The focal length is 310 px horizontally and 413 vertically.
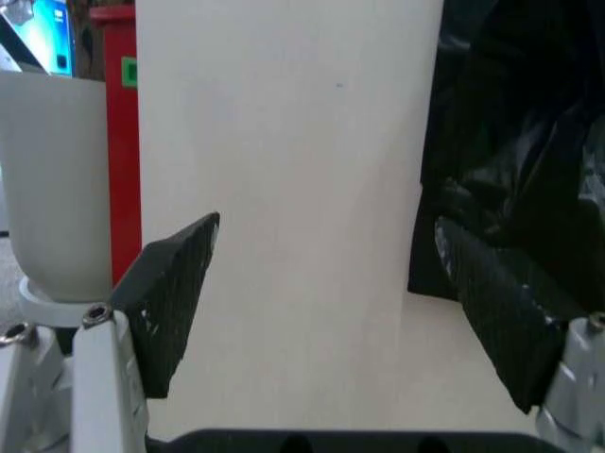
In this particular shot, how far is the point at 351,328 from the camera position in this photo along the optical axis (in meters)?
0.42

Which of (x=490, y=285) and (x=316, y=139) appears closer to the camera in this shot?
(x=490, y=285)

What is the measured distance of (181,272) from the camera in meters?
0.10

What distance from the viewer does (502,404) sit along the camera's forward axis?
15.97 inches

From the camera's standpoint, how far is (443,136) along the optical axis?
353mm

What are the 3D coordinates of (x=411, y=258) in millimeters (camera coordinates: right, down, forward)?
(140, 28, 383)

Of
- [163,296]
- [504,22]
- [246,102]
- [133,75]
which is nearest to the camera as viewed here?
[163,296]

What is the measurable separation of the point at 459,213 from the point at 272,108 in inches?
9.71

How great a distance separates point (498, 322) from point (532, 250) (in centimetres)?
31.4

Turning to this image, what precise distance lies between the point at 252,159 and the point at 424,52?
232 millimetres

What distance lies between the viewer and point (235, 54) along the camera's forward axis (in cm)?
39.0

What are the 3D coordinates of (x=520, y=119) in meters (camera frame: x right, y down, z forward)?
(0.232, -0.086, 0.320)

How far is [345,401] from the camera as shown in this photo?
1.445ft

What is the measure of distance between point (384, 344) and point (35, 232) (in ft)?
2.47

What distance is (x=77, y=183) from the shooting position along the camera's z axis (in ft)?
2.15

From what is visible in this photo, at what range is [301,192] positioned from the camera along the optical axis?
15.97 inches

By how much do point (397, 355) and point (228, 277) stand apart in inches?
9.83

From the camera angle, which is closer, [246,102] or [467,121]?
[467,121]

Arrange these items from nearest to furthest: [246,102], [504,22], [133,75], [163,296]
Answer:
[163,296]
[504,22]
[246,102]
[133,75]

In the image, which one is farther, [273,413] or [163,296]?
[273,413]

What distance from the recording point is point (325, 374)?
439mm

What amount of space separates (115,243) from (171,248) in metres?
0.63

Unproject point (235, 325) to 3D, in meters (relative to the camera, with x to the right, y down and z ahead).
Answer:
(-0.094, 0.106, 0.448)
